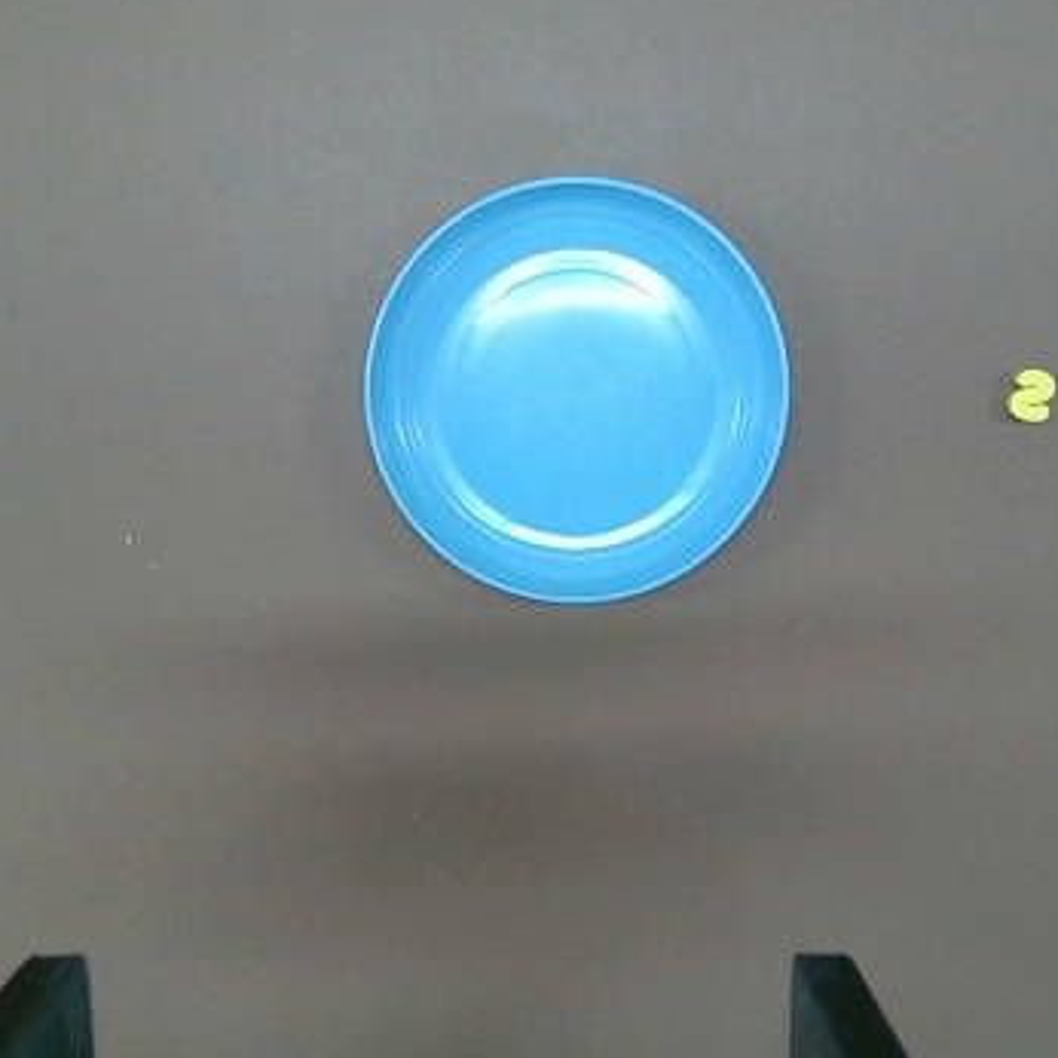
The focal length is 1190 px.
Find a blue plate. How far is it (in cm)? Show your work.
Location: (576, 353)
Endpoints: (365, 389), (787, 389)
Apparent size = 787 − 365 = 422 px
Actual size ≈ 19.7 cm
Distance = focal length × actual size / apparent size = 1190 × 19.7 / 422 = 55.6 cm
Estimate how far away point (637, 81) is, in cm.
55.3
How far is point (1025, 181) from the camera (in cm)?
55.5
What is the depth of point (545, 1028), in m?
0.62
